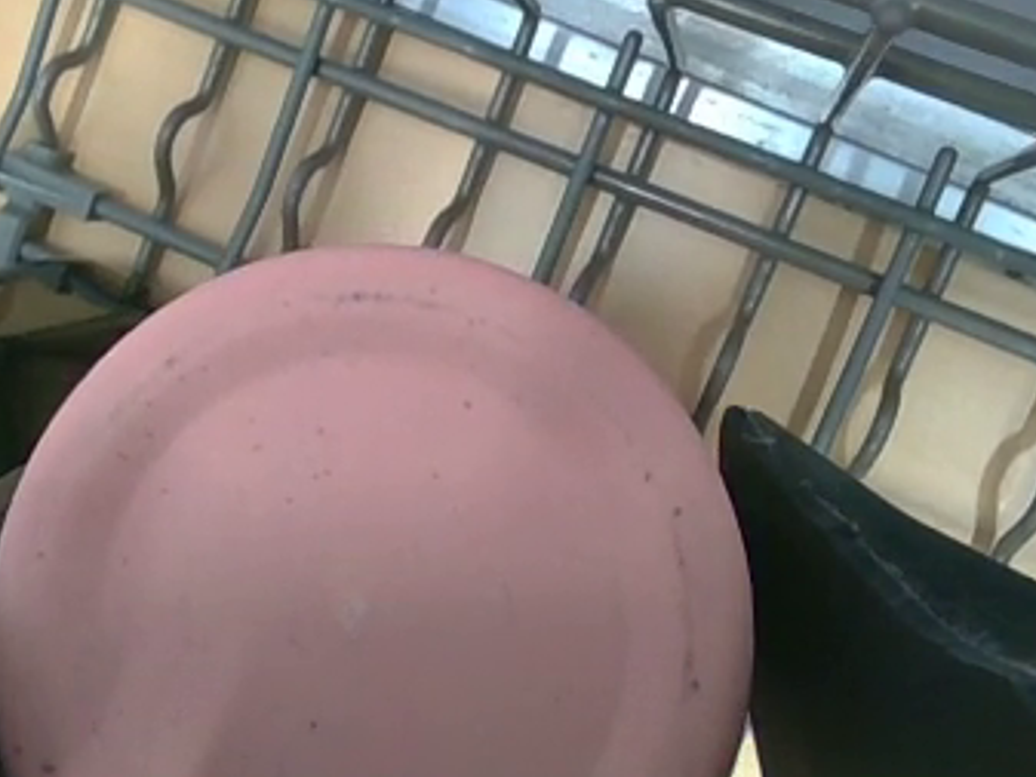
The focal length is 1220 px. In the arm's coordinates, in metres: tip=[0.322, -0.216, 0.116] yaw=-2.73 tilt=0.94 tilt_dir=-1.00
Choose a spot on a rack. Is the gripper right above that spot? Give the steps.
Rack: at (963, 182)
Going straight down, the gripper lands at: (430, 448)
Error right in the image ≈ 0.077 m
Error up in the image ≈ 0.041 m
Image right, in the arm's axes = (cos(yaw), sin(yaw)) = (cos(-2.73), sin(-2.73)) = (-0.916, -0.400)
Image up, in the arm's axes = (-sin(yaw), cos(yaw)) = (0.400, -0.916)
Move = error right × image right + error up × image up = 0.077 × (-0.916, -0.400) + 0.041 × (0.400, -0.916) = (-0.054, -0.068) m
Target = tip + move = (0.322, -0.216) + (-0.054, -0.068) = (0.268, -0.284) m
Distance to move = √((-0.054)² + (-0.068)²) = 0.087 m
Lined up (within 0.02 m)? 0.087 ≥ 0.02, so no
